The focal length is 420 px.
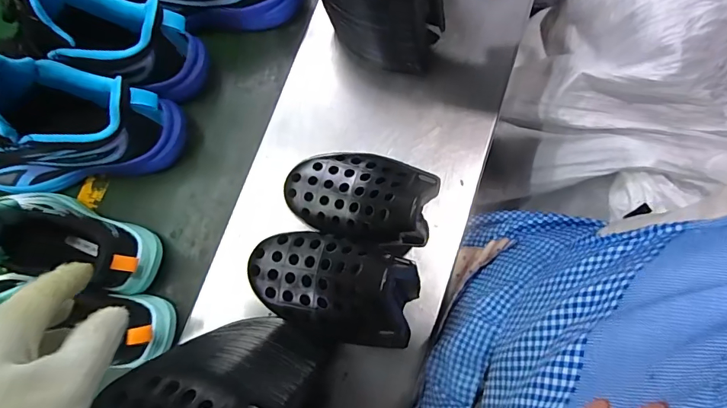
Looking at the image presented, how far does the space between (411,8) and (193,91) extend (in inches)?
10.39

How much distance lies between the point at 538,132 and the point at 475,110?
176 mm

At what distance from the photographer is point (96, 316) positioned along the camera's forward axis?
222mm

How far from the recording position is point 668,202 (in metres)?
0.514

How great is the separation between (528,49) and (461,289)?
0.426 metres

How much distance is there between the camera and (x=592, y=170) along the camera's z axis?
548 millimetres

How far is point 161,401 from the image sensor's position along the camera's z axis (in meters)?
0.268

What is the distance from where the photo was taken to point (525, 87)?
637 mm

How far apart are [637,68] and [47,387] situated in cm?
64.0

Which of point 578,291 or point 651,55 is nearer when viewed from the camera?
point 578,291

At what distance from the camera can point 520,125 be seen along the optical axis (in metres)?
0.599

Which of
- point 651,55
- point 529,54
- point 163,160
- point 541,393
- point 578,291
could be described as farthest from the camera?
point 529,54

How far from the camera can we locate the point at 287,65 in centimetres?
51.2

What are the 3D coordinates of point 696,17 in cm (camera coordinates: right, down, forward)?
(40.0, -22.4, 51.1)

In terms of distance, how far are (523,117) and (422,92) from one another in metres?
0.197

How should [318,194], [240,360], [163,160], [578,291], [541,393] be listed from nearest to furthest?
[541,393] → [578,291] → [240,360] → [318,194] → [163,160]

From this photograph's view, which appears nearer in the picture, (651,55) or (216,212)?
(216,212)

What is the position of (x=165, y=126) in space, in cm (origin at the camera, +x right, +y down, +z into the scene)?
(-20.7, -8.1, 44.4)

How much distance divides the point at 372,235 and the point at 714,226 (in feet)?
0.719

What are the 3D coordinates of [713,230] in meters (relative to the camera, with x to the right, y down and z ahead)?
(0.168, 0.013, 0.203)

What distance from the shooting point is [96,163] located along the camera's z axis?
1.425 ft

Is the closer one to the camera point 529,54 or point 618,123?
point 618,123

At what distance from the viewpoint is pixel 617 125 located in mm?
556
